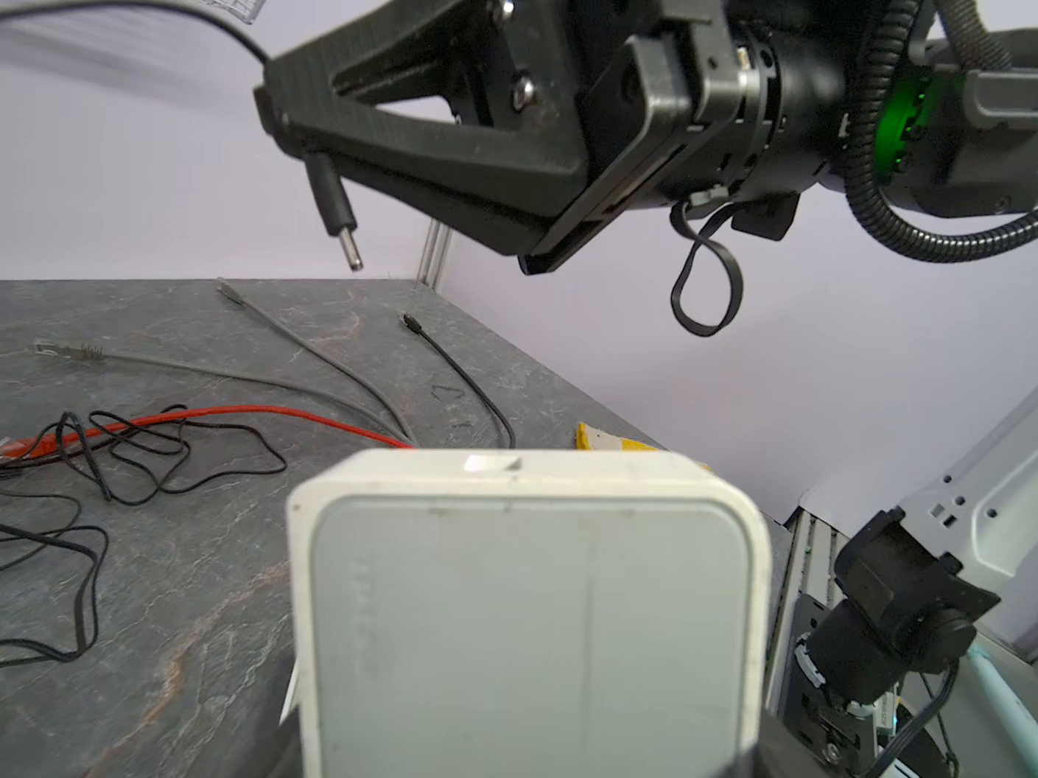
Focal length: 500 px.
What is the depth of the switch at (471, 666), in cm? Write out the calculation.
Actual span ≈ 6.7 cm
Edge pixels: (295, 666), (763, 666)
Apparent span = 763 - 295 = 468 px
Distance = focal length × actual span / apparent span = 500 × 6.7 / 468 = 7.2 cm
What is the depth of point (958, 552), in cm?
33.5
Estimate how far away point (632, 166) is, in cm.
13.0
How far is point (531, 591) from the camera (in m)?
0.070
